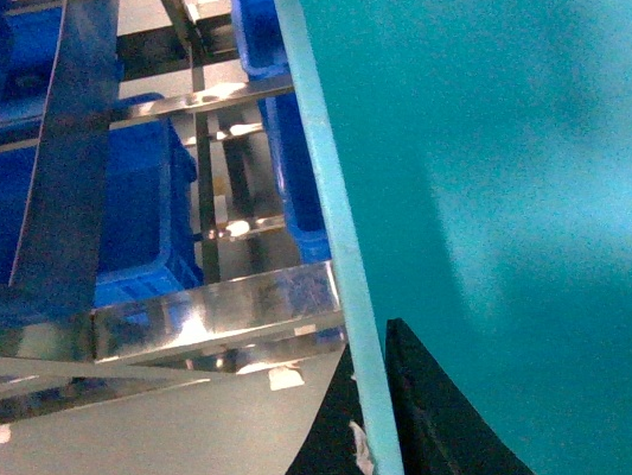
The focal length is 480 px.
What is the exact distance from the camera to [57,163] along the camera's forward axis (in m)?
0.35

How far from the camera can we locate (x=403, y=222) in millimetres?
160

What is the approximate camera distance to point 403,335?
88 millimetres

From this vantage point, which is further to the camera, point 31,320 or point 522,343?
point 31,320

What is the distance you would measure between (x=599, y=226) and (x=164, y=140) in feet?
2.19

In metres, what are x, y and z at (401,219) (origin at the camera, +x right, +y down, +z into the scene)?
(0.029, -0.006, 0.161)

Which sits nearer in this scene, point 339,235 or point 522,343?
point 339,235

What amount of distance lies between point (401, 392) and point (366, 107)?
113 mm

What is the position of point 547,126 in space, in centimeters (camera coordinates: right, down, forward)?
(8.4, -4.1, 17.1)

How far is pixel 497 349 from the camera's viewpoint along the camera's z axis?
15.3 centimetres

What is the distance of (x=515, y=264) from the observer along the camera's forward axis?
15.9 centimetres

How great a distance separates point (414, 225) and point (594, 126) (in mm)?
80

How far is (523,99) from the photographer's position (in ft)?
0.56

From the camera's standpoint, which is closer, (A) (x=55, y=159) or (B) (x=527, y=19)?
(B) (x=527, y=19)

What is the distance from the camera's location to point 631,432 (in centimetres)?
15.2

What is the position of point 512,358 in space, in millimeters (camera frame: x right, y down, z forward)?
(64, 39, 153)

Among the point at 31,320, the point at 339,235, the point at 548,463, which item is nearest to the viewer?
the point at 339,235

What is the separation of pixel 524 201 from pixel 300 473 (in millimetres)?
134

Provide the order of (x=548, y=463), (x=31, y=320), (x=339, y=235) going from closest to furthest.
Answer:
(x=339, y=235)
(x=548, y=463)
(x=31, y=320)

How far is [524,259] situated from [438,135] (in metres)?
0.05

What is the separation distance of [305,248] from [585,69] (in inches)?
20.42

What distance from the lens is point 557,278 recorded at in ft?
0.52

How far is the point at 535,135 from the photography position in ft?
0.56
